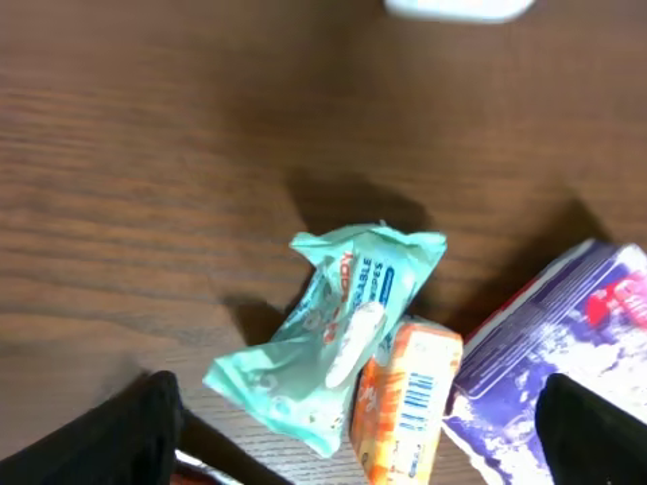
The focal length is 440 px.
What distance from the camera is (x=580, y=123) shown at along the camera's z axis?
24.7 cm

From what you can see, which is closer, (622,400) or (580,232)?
(622,400)

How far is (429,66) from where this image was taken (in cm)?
23.9

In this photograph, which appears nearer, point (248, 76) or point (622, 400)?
point (622, 400)

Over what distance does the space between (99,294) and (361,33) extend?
0.628 ft

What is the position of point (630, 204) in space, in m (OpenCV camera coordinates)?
(0.185, -0.023, 0.250)

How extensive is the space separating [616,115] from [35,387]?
1.136 ft

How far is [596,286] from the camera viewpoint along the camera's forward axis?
0.636 feet

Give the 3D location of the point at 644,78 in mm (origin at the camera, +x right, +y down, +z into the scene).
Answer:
(196, -100, 251)

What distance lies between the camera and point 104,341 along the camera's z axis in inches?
8.68

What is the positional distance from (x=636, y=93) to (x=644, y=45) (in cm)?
3.1

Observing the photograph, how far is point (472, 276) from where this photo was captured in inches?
9.55

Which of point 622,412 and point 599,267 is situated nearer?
point 622,412

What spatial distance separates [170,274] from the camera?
224 millimetres

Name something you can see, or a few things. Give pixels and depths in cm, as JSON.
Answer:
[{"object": "small orange pack", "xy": [403, 396], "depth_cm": 18.1}, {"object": "purple snack bag", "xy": [609, 357], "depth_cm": 18.3}, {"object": "crumpled teal packet", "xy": [325, 336], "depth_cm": 19.4}]

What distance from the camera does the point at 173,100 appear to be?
22.6 centimetres

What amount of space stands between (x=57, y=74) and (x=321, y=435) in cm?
21.0

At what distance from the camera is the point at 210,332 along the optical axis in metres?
0.226
